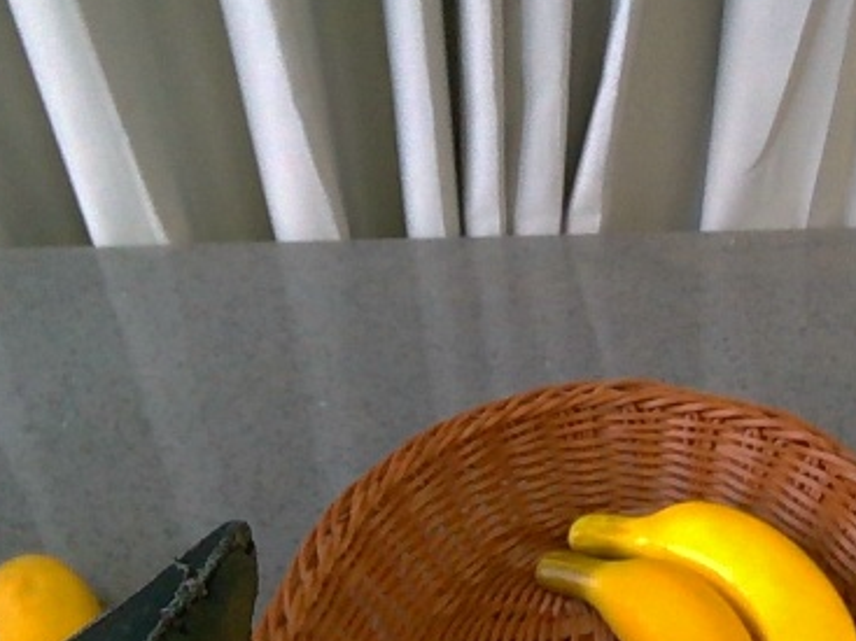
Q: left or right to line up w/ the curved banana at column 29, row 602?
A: Left
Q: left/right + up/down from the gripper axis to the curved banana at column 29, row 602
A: Left by 0.215 meters, then down by 0.194 meters
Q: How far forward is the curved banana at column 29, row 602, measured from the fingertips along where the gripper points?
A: 0.182 meters
